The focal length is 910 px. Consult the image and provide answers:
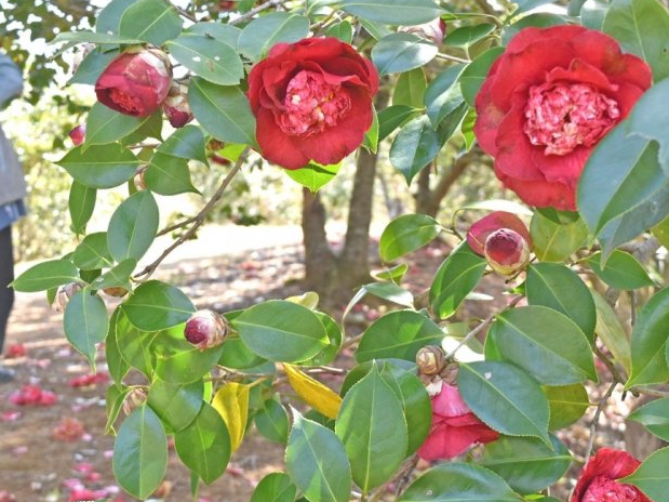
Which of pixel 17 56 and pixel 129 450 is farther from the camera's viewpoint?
pixel 17 56

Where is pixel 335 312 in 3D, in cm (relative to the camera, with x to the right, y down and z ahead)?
(1, 36, 536)

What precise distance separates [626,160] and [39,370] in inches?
191

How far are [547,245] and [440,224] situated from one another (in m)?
0.23

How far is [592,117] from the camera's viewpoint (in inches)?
23.1

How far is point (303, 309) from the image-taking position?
2.88ft

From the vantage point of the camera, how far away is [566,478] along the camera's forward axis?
3.46 metres

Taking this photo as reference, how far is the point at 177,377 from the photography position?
87 cm

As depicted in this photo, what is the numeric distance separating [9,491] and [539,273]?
3.00 m

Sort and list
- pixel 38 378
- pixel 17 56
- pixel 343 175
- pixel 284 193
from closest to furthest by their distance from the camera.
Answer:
1. pixel 17 56
2. pixel 38 378
3. pixel 284 193
4. pixel 343 175

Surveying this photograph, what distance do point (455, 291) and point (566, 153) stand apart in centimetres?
38

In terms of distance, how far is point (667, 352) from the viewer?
714mm

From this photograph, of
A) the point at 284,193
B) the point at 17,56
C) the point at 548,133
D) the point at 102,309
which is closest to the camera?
the point at 548,133

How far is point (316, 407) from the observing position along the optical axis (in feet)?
3.32

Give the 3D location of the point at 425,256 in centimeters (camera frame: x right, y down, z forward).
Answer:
(72, 5, 725)

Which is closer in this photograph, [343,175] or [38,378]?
[38,378]

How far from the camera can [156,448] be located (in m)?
0.90

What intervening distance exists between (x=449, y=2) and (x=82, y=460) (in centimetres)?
259

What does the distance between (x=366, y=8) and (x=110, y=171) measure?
314 mm

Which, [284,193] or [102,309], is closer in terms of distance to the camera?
[102,309]

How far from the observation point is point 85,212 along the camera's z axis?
0.99m

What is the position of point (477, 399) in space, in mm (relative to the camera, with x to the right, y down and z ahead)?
(122, 127, 779)

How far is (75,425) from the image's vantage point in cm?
391
